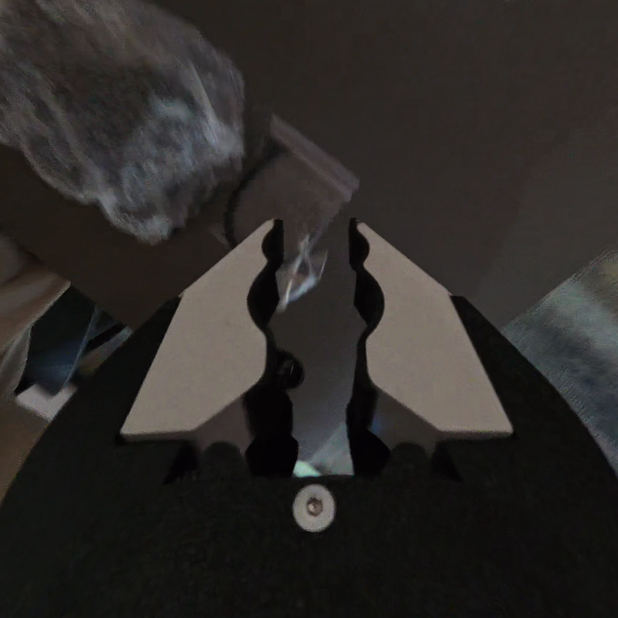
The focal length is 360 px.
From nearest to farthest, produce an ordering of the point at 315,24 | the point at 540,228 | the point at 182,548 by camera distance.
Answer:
1. the point at 182,548
2. the point at 315,24
3. the point at 540,228

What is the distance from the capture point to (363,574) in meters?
0.05

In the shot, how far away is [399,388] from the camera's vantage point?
0.07 m

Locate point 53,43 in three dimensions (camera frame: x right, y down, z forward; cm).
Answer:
(-9.6, -10.1, 12.6)

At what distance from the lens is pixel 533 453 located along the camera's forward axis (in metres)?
0.06

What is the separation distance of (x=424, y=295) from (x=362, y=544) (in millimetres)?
60

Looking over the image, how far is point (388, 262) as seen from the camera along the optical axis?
10.6 cm

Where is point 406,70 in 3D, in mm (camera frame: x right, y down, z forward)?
(49, -119, 160)

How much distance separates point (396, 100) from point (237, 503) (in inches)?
7.22

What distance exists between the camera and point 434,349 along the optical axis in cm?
8.0

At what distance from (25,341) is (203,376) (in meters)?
0.33

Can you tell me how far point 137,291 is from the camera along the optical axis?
0.875 ft

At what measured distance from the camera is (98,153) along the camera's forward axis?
151mm

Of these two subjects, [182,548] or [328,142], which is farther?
[328,142]

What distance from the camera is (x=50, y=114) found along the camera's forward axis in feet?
0.47

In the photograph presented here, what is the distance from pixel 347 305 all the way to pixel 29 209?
0.779 ft
